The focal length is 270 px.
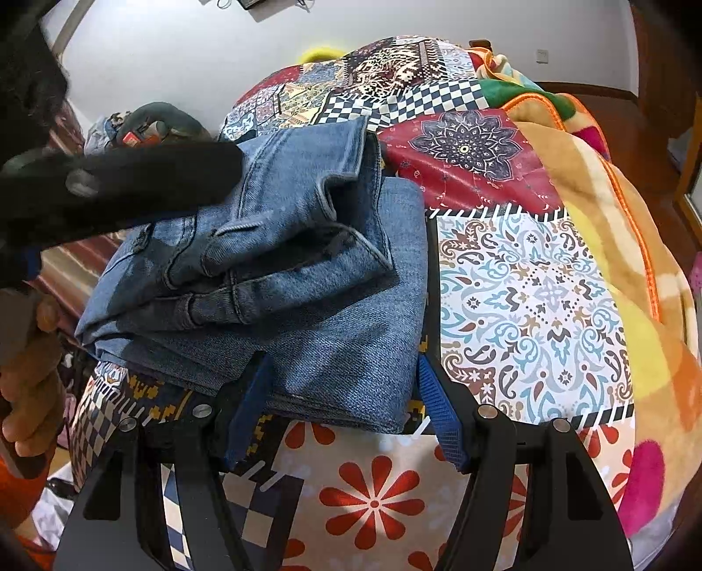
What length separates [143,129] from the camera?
43.12 inches

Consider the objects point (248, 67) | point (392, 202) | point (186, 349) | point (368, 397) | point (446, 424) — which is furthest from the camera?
point (248, 67)

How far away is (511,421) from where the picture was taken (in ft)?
0.21

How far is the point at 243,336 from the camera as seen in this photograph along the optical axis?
0.12 metres

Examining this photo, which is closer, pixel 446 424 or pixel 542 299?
pixel 446 424

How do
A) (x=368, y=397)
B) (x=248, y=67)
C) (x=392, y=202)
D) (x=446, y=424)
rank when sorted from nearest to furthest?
(x=446, y=424) < (x=368, y=397) < (x=392, y=202) < (x=248, y=67)

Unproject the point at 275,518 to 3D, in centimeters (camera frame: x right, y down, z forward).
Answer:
(-2.6, 8.8, 7.6)

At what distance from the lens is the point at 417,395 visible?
0.11 metres

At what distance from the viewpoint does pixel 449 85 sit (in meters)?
0.27

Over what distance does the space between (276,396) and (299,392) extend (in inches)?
0.49

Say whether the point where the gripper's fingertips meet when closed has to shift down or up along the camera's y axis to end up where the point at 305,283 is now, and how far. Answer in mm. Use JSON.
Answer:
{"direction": "up", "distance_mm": 40}

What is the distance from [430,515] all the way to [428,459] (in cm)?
2.6

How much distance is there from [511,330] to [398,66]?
0.43 metres

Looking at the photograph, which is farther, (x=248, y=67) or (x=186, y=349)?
(x=248, y=67)

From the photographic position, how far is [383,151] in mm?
235

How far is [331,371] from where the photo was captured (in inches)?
4.17

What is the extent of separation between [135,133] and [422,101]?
1.69 metres

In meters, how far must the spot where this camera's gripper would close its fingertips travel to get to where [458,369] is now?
0.06

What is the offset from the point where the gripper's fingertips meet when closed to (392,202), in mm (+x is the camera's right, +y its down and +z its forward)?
(32, -97, 47)

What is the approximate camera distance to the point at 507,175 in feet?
0.65

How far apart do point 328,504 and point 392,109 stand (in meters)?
0.45

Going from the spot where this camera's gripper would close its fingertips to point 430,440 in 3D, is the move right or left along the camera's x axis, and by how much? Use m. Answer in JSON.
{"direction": "right", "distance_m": 0.036}

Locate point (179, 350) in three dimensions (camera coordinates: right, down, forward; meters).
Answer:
(-0.087, 0.031, 0.123)

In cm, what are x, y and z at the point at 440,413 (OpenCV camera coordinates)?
(3.3, 4.2, 8.2)

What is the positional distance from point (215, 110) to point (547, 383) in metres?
1.88

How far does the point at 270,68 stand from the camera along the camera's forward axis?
107.5 cm

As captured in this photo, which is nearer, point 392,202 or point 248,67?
point 392,202
